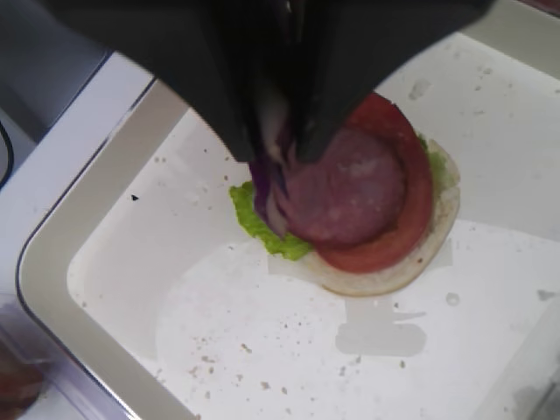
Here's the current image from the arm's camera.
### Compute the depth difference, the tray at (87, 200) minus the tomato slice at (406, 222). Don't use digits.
five centimetres

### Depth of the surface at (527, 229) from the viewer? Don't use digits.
nineteen centimetres

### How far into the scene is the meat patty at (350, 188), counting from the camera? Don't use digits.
seventeen centimetres

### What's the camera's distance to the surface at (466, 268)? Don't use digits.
nineteen centimetres

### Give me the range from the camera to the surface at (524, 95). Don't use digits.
twenty-one centimetres

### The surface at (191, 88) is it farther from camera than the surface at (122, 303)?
nope

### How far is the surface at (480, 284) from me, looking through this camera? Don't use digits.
nineteen centimetres

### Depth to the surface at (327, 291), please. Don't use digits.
twenty centimetres

